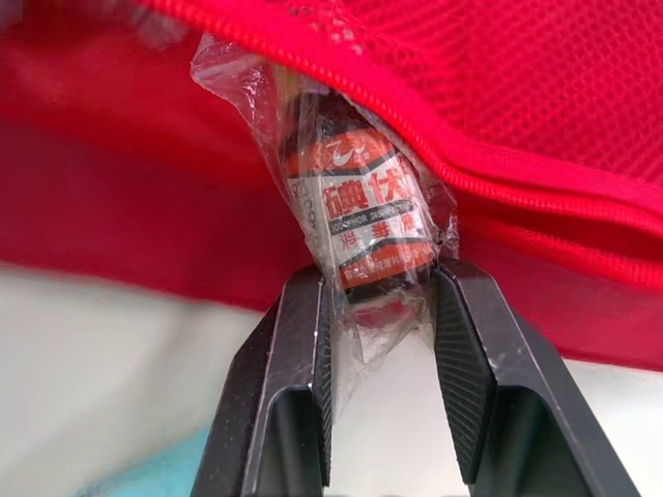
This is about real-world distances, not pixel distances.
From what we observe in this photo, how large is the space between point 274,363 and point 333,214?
0.101 feet

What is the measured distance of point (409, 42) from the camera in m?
0.094

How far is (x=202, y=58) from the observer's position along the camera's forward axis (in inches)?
3.01

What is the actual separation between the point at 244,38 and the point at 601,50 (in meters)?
0.100

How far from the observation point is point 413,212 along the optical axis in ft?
0.260

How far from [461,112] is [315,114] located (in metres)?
0.038

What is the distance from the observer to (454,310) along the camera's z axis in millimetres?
73

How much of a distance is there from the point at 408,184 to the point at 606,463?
5.4cm

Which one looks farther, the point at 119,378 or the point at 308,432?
the point at 119,378

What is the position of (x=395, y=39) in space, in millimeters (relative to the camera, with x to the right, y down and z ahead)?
(14, -48, 92)

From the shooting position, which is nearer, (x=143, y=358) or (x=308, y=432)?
(x=308, y=432)

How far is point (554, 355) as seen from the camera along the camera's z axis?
61 mm

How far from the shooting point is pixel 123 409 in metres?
0.098

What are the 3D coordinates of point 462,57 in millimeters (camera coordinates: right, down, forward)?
(32, -46, 97)

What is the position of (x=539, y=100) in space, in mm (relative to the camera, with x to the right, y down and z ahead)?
(53, -38, 103)

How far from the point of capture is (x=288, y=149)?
0.081 metres

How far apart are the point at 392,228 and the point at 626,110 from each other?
0.081 meters

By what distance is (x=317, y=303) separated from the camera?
73 millimetres

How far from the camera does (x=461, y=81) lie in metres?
0.095

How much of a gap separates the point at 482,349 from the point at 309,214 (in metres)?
0.040

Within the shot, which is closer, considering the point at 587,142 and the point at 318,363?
the point at 318,363
